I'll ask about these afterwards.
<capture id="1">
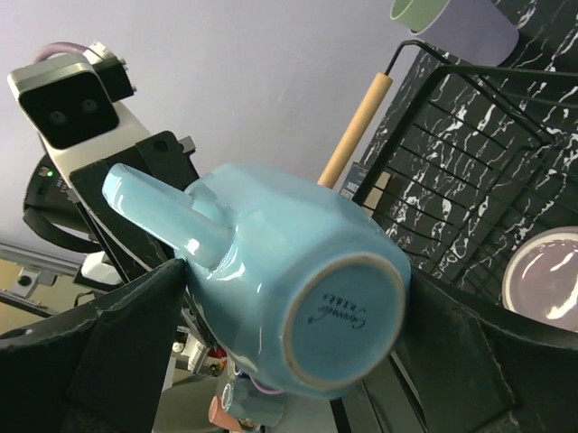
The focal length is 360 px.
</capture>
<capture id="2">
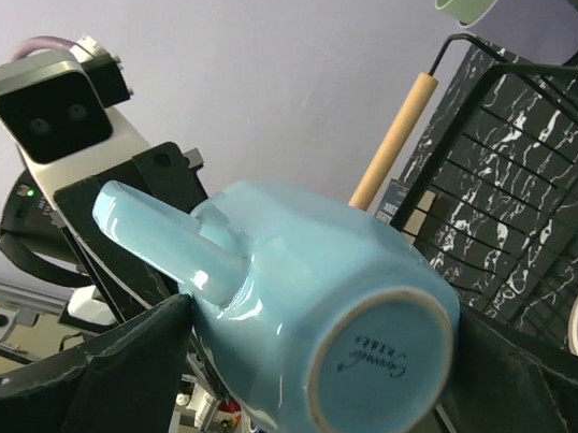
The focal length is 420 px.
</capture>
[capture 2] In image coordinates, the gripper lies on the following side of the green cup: left.
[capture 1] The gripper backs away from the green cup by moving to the left.
